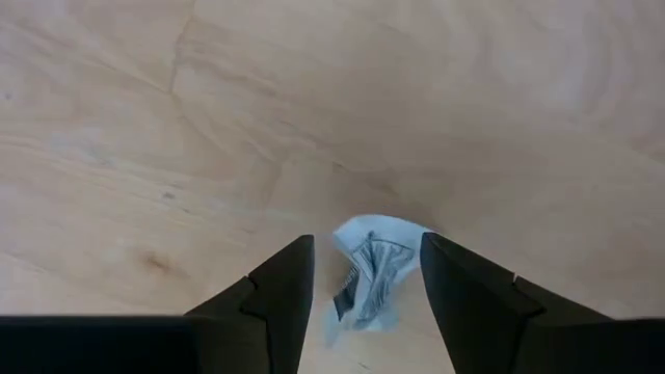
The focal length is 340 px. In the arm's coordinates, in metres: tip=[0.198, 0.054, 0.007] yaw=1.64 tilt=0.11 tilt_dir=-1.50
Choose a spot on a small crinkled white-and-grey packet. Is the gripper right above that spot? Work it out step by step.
Small crinkled white-and-grey packet: at (377, 239)
Going straight down, the gripper lands at: (367, 230)
Gap right in the image ≈ 0.003 m
Gap up in the image ≈ -0.003 m
Image right, in the arm's axes = (cos(yaw), sin(yaw)) = (cos(1.64), sin(1.64)) = (-0.069, 0.998)
Image up, in the arm's axes = (-sin(yaw), cos(yaw)) = (-0.998, -0.069)
Move = gap right · image right + gap up · image up = 0.003 · (-0.069, 0.998) + (-0.003) · (-0.998, -0.069) = (0.003, 0.003) m
Target = tip + move = (0.198, 0.054) + (0.003, 0.003) = (0.201, 0.057) m
Distance to move = √(0.003² + 0.003²) = 0.004 m
Lined up (within 0.02 m)? 0.004 < 0.02, so yes
